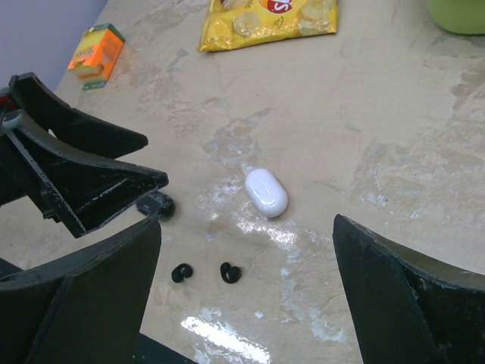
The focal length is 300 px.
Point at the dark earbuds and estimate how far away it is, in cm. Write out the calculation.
Location: (229, 273)
Endpoints: (220, 273), (241, 273)
Size in the image = 241 - 220 = 21 px
True size ~ 2.6 cm
Depth = focal length * true size / size in the image = 300 * 2.6 / 21 = 37.1 cm
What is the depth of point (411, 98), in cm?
35.3
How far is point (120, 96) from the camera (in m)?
0.586
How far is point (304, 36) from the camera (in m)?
0.452
